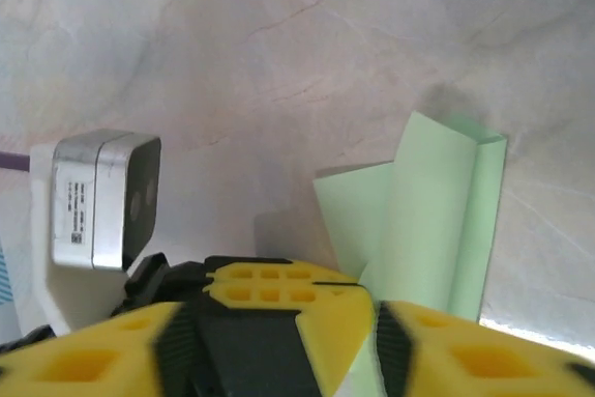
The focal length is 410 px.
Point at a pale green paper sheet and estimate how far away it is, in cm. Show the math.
Pixel: (415, 216)
Edges: (315, 190), (494, 223)
Apparent span = sqrt((494 - 315)^2 + (223 - 190)^2) = 182 px
True span ≈ 7.0 cm
Depth = focal length * true span / apparent span = 410 * 7.0 / 182 = 15.8 cm
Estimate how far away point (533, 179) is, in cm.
12.1
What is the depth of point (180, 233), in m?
0.26
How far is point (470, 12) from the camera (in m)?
0.12
